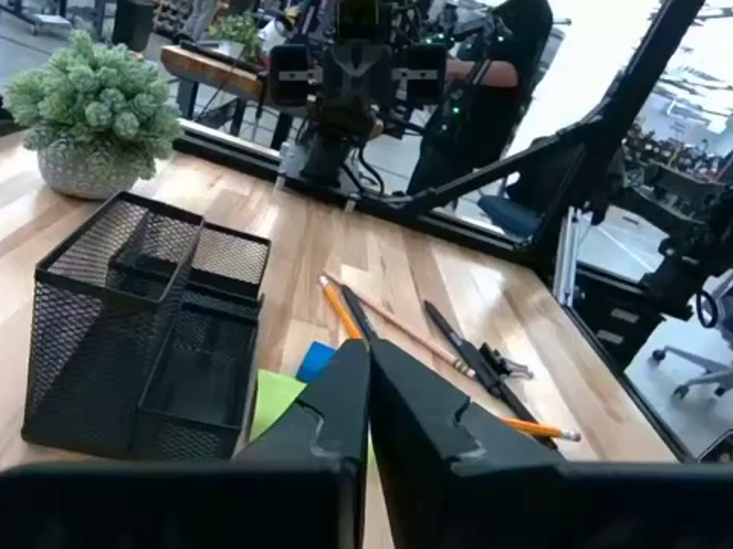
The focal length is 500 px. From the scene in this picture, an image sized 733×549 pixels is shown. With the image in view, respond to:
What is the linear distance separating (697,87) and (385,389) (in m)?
5.179

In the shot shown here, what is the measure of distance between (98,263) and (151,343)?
0.254 feet

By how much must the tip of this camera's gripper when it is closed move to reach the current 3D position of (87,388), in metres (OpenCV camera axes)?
(-0.136, 0.035, 0.117)

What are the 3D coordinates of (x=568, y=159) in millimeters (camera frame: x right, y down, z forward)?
(309, -177, 783)

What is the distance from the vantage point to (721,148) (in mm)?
4172

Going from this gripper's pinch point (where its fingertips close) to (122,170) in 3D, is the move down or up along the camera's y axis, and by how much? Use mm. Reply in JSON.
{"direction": "up", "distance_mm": 118}

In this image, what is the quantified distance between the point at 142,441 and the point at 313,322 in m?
0.205

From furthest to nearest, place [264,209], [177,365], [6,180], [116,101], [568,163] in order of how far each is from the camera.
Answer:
1. [568,163]
2. [264,209]
3. [6,180]
4. [116,101]
5. [177,365]

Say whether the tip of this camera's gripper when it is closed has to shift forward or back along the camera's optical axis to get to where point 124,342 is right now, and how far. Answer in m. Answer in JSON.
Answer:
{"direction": "forward", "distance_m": 0.108}

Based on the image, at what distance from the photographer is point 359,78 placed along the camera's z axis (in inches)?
21.96

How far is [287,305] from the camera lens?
439mm

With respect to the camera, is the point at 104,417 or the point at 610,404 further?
the point at 610,404

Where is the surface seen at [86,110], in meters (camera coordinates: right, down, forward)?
(-0.233, -0.137, 0.395)

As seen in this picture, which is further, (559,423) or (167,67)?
(167,67)

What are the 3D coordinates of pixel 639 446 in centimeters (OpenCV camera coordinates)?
(23.8, 15.1, 44.6)

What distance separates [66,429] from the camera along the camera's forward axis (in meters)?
0.235

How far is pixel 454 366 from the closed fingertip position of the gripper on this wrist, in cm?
35.7

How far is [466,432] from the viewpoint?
0.066 metres

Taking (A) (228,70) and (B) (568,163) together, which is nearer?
(B) (568,163)

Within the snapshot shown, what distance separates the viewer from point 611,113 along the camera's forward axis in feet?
2.298

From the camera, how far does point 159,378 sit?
11.31 inches

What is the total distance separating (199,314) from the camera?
326mm

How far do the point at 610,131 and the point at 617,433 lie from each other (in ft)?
1.451

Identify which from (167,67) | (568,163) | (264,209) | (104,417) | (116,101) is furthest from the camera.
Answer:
(167,67)

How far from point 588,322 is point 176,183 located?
0.667 m

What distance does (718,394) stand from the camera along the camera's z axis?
2.941 m

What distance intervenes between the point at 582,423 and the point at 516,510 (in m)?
0.453
